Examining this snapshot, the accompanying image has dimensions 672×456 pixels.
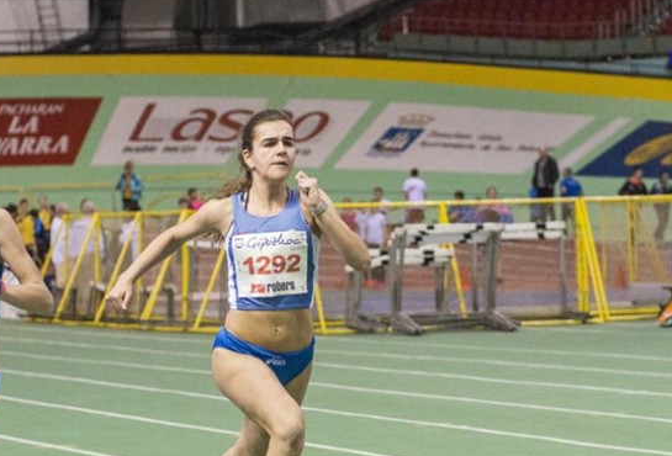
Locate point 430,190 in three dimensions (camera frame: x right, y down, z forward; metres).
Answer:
(2.23, -0.88, 45.58)

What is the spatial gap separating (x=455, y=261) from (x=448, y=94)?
20.4 metres

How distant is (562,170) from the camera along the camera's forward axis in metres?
44.7

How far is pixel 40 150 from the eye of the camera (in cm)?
4617

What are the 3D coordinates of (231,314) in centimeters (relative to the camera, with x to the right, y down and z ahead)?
(-49, 40, 901)

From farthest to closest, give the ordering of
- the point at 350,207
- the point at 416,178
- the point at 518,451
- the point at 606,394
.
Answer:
the point at 416,178, the point at 350,207, the point at 606,394, the point at 518,451

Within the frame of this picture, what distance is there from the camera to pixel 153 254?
358 inches

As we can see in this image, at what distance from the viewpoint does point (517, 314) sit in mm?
27279

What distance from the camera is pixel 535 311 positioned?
27.5 metres

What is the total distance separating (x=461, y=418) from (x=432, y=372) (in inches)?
164

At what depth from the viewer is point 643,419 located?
15791 millimetres

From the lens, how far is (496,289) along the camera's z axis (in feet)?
90.4

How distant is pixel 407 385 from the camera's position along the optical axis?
19.1 meters

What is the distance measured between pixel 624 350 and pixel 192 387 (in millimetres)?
5895

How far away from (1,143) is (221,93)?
17.5ft

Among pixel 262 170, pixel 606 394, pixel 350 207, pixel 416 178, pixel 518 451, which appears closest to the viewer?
pixel 262 170

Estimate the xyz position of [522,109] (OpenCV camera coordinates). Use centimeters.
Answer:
(446, -285, 4651)

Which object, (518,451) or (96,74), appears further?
(96,74)

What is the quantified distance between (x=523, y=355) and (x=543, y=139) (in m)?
24.2

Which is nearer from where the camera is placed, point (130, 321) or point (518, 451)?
point (518, 451)

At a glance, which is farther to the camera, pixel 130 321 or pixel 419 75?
pixel 419 75

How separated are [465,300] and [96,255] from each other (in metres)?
5.57

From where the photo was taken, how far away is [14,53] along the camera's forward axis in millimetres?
46487
